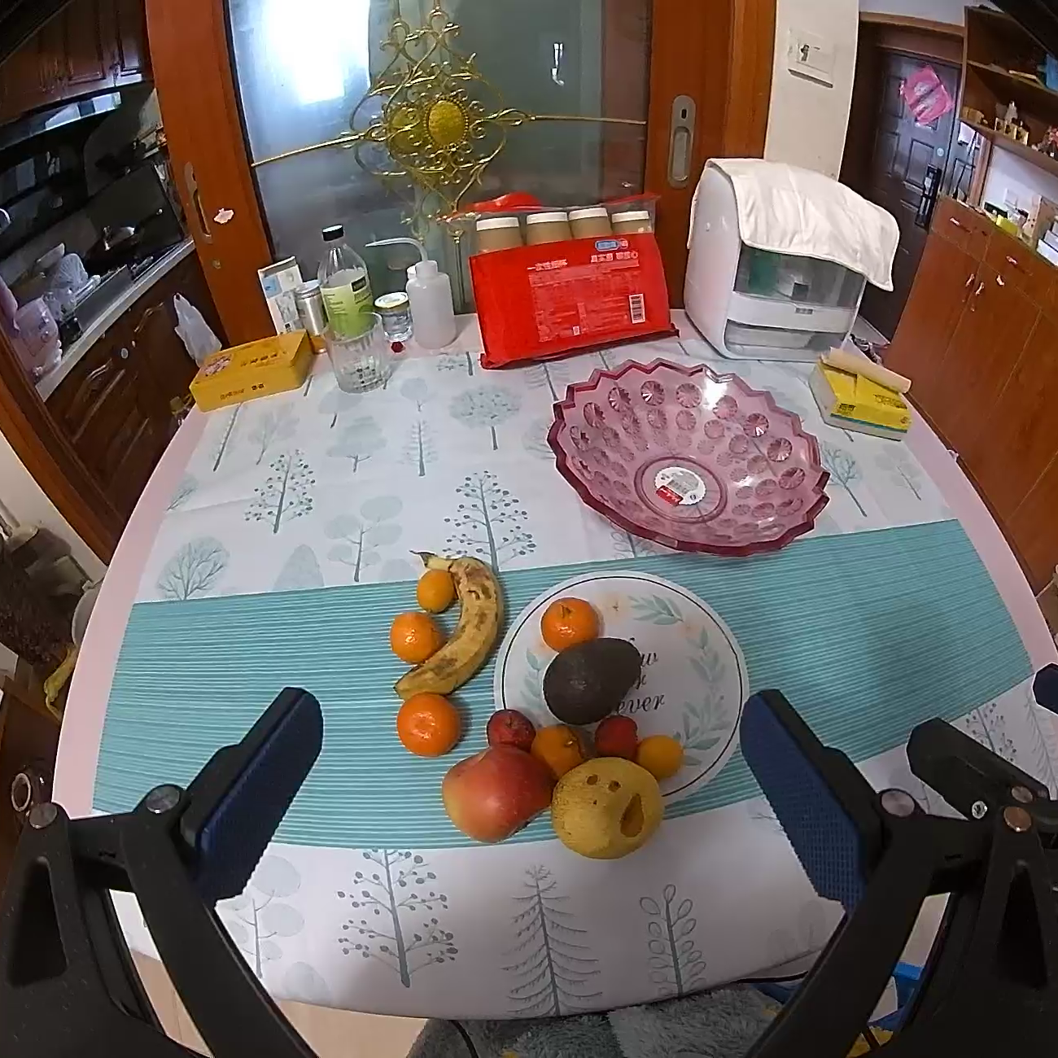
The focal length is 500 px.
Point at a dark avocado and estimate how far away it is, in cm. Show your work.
Pixel: (589, 677)
Edge pixels: (555, 716), (622, 640)
Apparent span = √((622 - 555)² + (716 - 640)²) = 101 px
True span ≈ 7.3 cm
Depth = focal length × true span / apparent span = 500 × 7.3 / 101 = 36.1 cm
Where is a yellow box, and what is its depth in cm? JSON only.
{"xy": [268, 365], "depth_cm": 60.9}
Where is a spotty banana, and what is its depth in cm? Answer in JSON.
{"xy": [457, 659], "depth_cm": 36.3}
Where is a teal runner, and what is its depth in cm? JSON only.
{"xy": [887, 630], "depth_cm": 39.0}
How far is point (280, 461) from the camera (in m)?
0.547
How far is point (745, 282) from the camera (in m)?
0.552
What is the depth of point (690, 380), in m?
0.529
